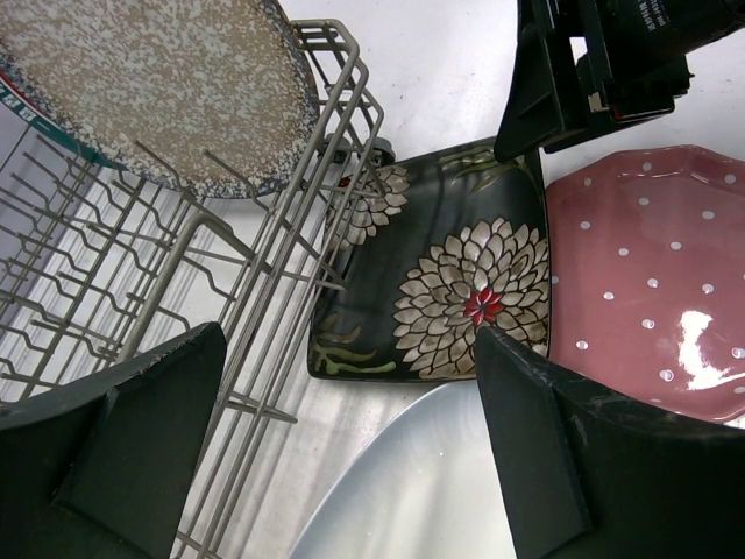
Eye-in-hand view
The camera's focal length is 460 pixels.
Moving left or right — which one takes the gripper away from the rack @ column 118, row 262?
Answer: Right
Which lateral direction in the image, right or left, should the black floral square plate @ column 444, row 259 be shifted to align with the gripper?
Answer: Left
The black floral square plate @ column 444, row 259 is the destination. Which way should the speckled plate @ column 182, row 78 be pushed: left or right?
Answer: Right
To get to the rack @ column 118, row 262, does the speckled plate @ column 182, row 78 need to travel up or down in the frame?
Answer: Down
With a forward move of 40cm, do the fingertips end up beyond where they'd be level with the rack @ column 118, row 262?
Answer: Yep
